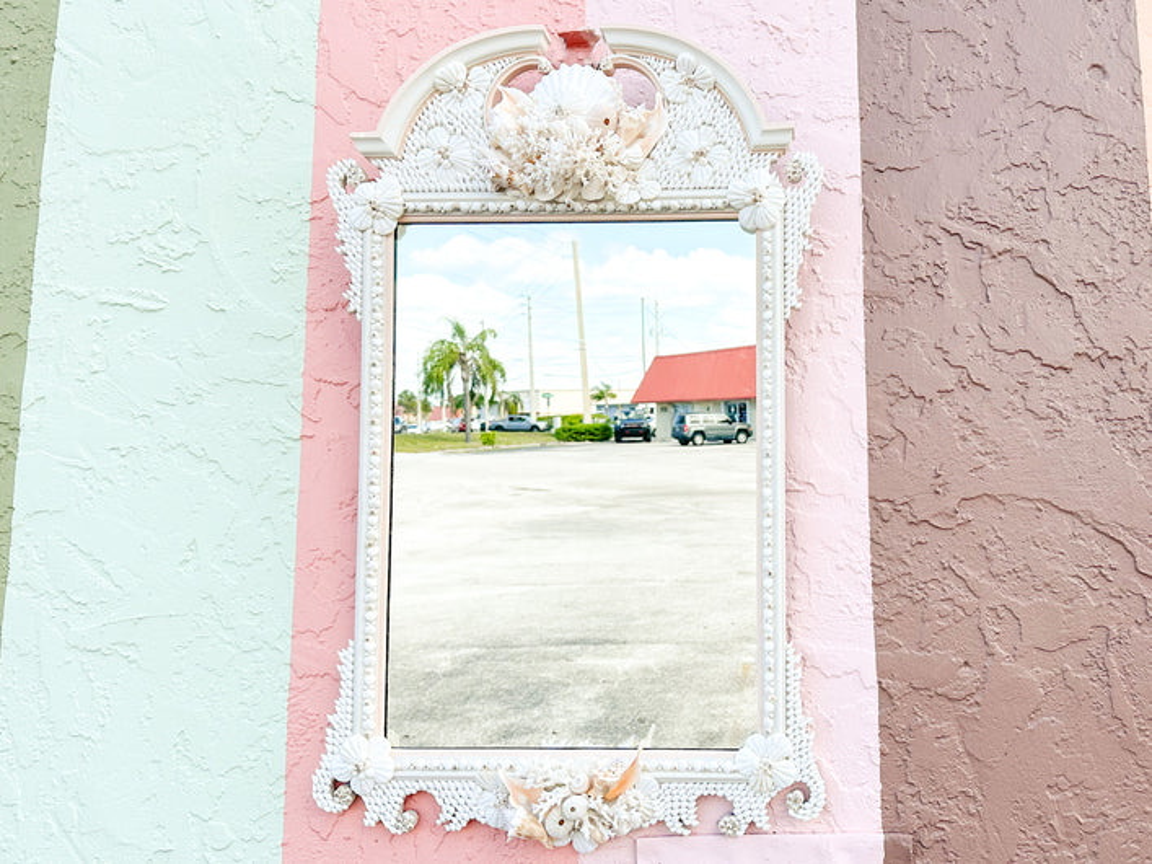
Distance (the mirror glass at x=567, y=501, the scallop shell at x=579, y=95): 0.58 m
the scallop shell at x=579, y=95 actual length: 0.12 m
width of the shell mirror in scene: 0.60 m
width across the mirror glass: 0.52 m
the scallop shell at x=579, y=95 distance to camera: 1.47 m
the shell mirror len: 1.17 m
